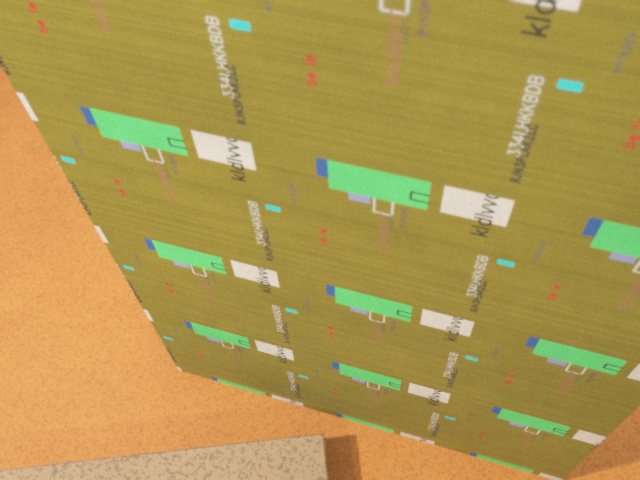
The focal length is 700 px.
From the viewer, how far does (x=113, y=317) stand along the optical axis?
1.293 ft

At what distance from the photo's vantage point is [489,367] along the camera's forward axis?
0.828 feet

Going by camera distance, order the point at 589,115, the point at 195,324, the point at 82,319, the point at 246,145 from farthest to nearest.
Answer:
1. the point at 82,319
2. the point at 195,324
3. the point at 246,145
4. the point at 589,115

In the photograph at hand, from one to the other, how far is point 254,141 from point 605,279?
9.9cm

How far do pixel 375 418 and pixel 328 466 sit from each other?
34mm

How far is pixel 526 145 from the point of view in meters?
0.15

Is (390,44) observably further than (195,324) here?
No

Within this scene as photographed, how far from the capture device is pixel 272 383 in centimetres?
34.4

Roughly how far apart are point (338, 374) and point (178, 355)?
93 mm

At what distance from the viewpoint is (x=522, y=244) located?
7.21 inches

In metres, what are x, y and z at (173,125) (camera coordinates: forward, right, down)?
(0.186, -0.039, -0.031)

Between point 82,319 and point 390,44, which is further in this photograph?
point 82,319

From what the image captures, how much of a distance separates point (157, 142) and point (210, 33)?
0.167 feet

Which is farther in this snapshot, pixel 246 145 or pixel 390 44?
pixel 246 145

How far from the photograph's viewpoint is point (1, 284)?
0.41 meters

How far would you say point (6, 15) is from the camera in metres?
0.17

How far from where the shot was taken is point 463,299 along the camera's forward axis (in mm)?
217

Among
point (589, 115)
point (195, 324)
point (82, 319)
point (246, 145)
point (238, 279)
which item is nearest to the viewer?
point (589, 115)

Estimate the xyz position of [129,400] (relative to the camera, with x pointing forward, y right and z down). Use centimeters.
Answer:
(36.8, -10.0, 8.5)

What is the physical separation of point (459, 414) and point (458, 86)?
19.3cm

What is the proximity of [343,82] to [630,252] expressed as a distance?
83 millimetres

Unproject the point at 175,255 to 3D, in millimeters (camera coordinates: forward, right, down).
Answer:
(254, -53, 6)

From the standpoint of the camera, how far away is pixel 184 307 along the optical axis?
0.968 ft
